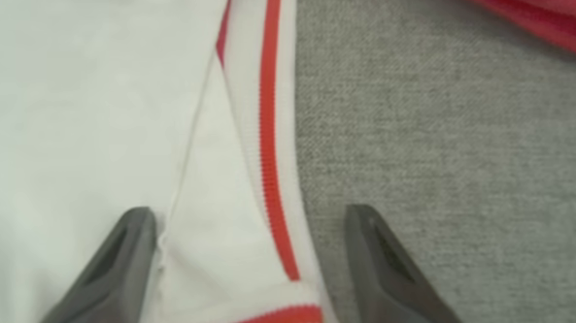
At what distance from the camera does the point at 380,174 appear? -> Roughly 4.3 in.
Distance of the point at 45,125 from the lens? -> Estimated at 4.0 in.
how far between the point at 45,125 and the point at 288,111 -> About 2.1 in apart.
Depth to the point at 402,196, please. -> That's 4.2 in.
